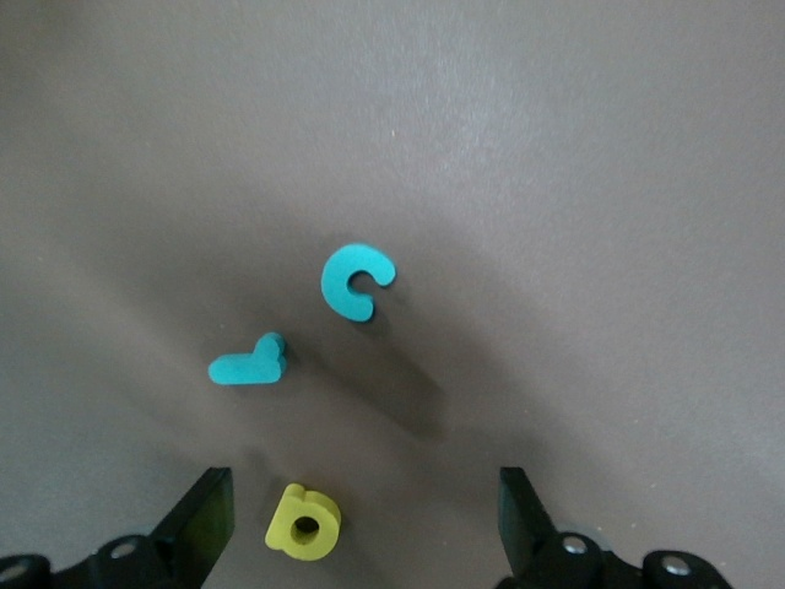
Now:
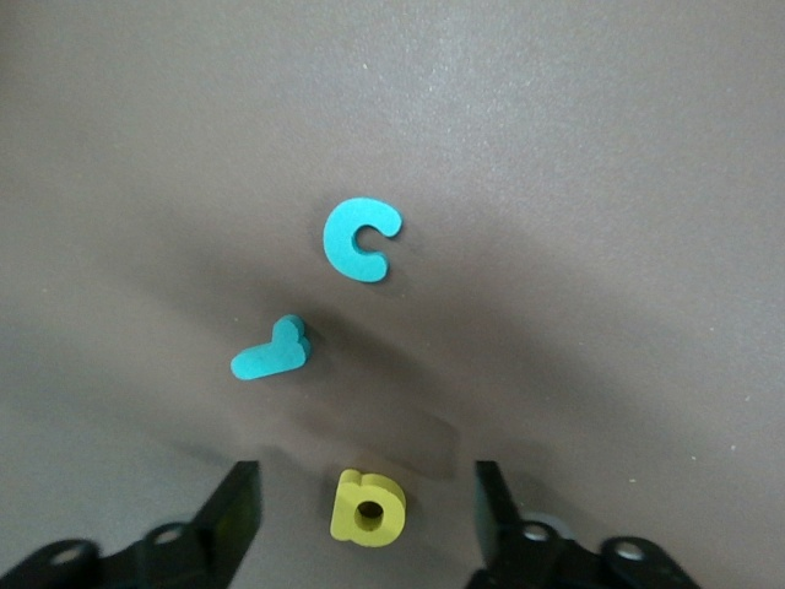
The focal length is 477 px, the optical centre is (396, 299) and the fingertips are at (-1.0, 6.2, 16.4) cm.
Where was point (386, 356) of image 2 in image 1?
[354, 387]
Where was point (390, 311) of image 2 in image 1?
[368, 348]
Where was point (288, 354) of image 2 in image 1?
[265, 368]
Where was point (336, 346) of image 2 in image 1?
[310, 370]
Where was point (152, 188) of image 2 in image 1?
[172, 190]
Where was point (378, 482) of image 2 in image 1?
[320, 500]
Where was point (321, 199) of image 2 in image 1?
[327, 237]
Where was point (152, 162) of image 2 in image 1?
[178, 167]
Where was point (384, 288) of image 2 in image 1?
[366, 328]
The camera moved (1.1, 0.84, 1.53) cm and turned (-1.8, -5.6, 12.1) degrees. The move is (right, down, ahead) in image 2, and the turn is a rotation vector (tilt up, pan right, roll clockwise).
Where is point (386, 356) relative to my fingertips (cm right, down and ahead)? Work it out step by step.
Match in image 1: (354, 387)
Lens distortion: small
Corrected for the turn = (354, 387) rotated by (1.8, 5.6, -12.1) degrees = (418, 373)
Shift in x = 418 − 386 = 32 px
Pixels from centre = 418 − 396 = 22 px
Depth = (focal length × move right − pixels from centre × move ahead) ÷ shift = (477 × 1.1 − 22 × 1.53) ÷ 32 = (524.7 − 33.66) ÷ 32 = 491.04 ÷ 32 = 15.3 cm
Right of the camera = (x − centre x) × depth ÷ focal length = (386 − 396) × 15.3 ÷ 477 = -0.3 cm
Down from the camera = (y − centre y) × depth ÷ focal length = (356 − 299) × 15.3 ÷ 477 = 1.8 cm
From the fingertips = (right, down, depth) − fingertips = (-0.3, 1.8, 15.3) − (-1.0, 6.2, 16.4) = (0.7, -4.4, -1.1) cm
If I closed now, would that point be between the fingertips? no
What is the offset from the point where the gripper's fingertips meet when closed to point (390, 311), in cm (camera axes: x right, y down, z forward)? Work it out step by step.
Match in image 1: (368, 348)
Lens distortion: small
Corrected for the turn = (368, 348) rotated by (1.8, 5.6, -12.1) degrees = (424, 333)
Shift in x = 424 − 390 = 34 px
Pixels from centre = 424 − 396 = 28 px
Depth = (focal length × move right − pixels from centre × move ahead) ÷ shift = (477 × 1.1 − 28 × 1.53) ÷ 34 = (524.7 − 42.84) ÷ 34 = 481.86 ÷ 34 = 14.2 cm
Right of the camera = (x − centre x) × depth ÷ focal length = (390 − 396) × 14.2 ÷ 477 = -0.2 cm
Down from the camera = (y − centre y) × depth ÷ focal length = (311 − 299) × 14.2 ÷ 477 = 0.4 cm
From the fingertips = (right, down, depth) − fingertips = (-0.2, 0.4, 14.2) − (-1.0, 6.2, 16.4) = (0.8, -5.8, -2.2) cm
If I closed now, would that point be between the fingertips? no
